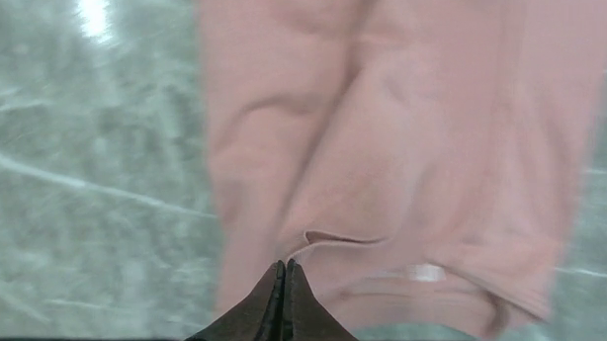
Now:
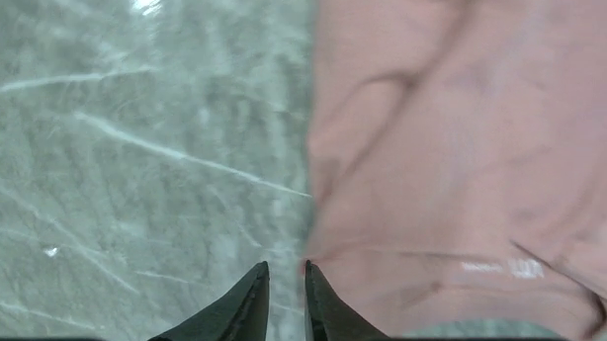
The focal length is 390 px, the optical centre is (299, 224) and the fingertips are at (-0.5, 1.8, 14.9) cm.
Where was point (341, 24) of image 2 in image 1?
[225, 54]
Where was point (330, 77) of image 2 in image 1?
[221, 102]
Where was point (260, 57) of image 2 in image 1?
[150, 89]
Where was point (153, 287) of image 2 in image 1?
[64, 314]
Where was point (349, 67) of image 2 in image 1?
[238, 93]
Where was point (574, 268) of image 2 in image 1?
[469, 270]
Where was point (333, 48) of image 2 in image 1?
[220, 76]
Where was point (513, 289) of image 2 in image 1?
[415, 292]
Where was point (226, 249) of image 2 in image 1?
[135, 272]
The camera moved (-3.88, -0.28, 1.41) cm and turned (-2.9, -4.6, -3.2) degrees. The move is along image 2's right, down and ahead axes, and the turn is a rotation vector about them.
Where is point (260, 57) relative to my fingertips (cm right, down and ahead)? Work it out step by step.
Same point in image 1: (150, 89)
Lens distortion: small
With the camera's turn undone = (150, 89) rotated by (2.9, 4.6, 3.2) degrees = (191, 63)
Disparity in x = 191 - 260 = -69 px
Pixels from centre = 191 - 299 = -108 px
Depth = (focal length × move right - pixels from centre × move ahead) / disparity = (390 × (-3.88) - (-108) × 1.41) / (-69) = (-1513.2 - (-152.28)) / (-69) = -1360.92 / (-69) = 19.7 cm
Right of the camera = (x - centre x) × depth / focal length = (260 - 299) × 19.7 / 390 = -2.0 cm
Down from the camera = (y - centre y) × depth / focal length = (57 - 224) × 19.7 / 390 = -8.4 cm
From the fingertips = (right, down, depth) - fingertips = (-2.0, -8.4, 19.7) - (-0.5, 1.8, 14.9) = (-1.5, -10.2, 4.8) cm
Is that point where the fingertips would close? no
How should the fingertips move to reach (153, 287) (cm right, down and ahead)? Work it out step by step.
Same point in image 1: (64, 314)
Lens distortion: small
With the camera's turn undone = (64, 314) rotated by (2.9, 4.6, 3.2) degrees = (103, 278)
Disparity in x = 103 - 153 = -50 px
Pixels from centre = 103 - 299 = -196 px
Depth = (focal length × move right - pixels from centre × move ahead) / disparity = (390 × (-3.88) - (-196) × 1.41) / (-50) = (-1513.2 - (-276.36)) / (-50) = -1236.84 / (-50) = 24.7 cm
Right of the camera = (x - centre x) × depth / focal length = (153 - 299) × 24.7 / 390 = -9.2 cm
Down from the camera = (y - centre y) × depth / focal length = (287 - 224) × 24.7 / 390 = 4.0 cm
From the fingertips = (right, down, depth) - fingertips = (-9.2, 4.0, 24.7) - (-0.5, 1.8, 14.9) = (-8.7, 2.2, 9.8) cm
Is that point where the fingertips would close? no
